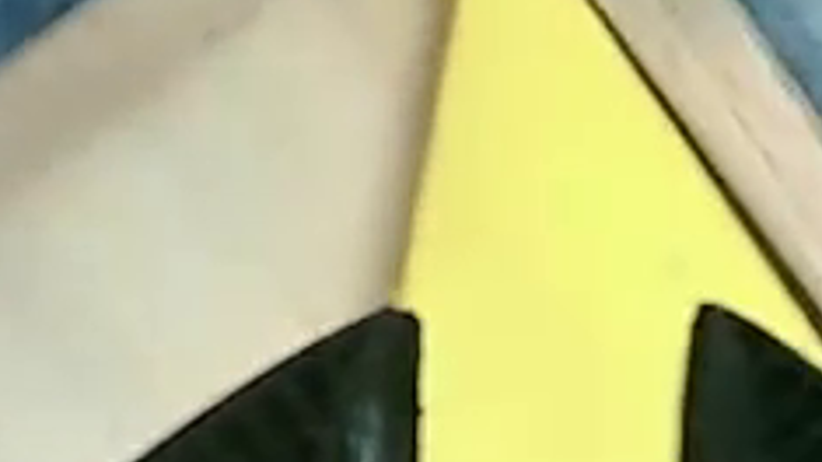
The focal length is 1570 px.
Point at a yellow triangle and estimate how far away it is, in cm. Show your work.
Pixel: (575, 232)
Opposite edges: (415, 219), (783, 287)
Size in the image = √((783 - 415)² + (287 - 219)²) = 374 px
Actual size ≈ 3.7 cm
Distance from the camera = focal length × actual size / size in the image = 1570 × 3.7 / 374 = 15.5 cm
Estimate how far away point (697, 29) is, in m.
0.146
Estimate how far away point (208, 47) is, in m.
0.146
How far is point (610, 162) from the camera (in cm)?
15.0
